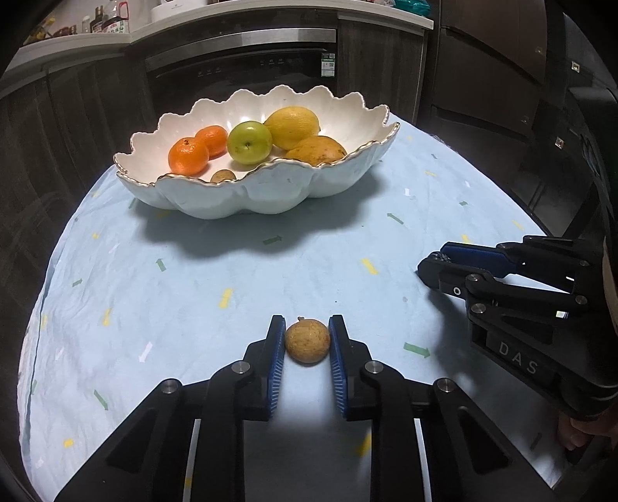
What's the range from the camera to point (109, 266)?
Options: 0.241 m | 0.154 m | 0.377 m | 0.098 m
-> 0.154 m
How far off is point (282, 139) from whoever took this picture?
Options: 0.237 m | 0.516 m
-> 0.237 m
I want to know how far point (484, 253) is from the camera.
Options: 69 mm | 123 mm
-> 123 mm
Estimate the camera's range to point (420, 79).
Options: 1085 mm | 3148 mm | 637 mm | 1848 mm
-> 637 mm
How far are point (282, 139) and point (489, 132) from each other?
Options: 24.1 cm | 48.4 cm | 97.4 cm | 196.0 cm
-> 97.4 cm
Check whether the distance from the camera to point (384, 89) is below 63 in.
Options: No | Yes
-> Yes
